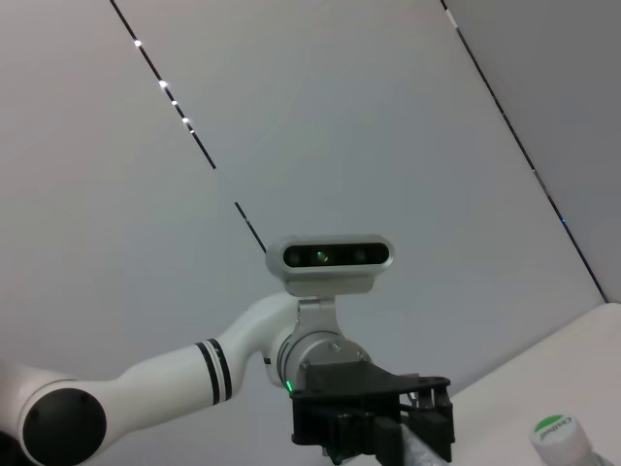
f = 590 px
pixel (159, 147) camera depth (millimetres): 818
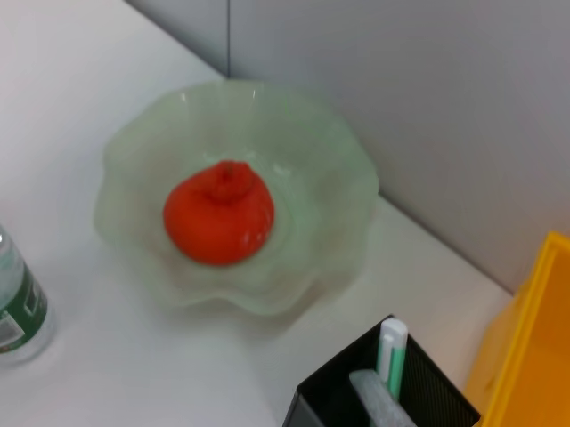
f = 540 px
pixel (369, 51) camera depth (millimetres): 412
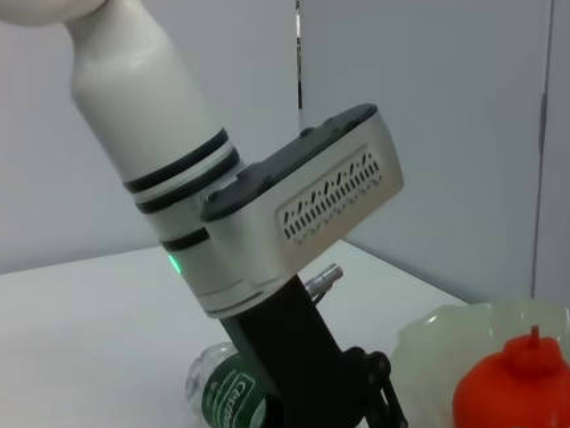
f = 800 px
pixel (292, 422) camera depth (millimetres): 408
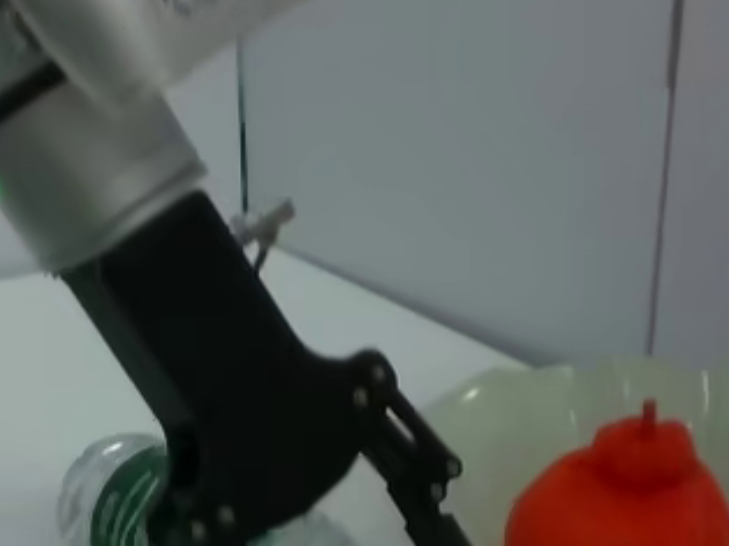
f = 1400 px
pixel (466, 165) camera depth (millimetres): 836
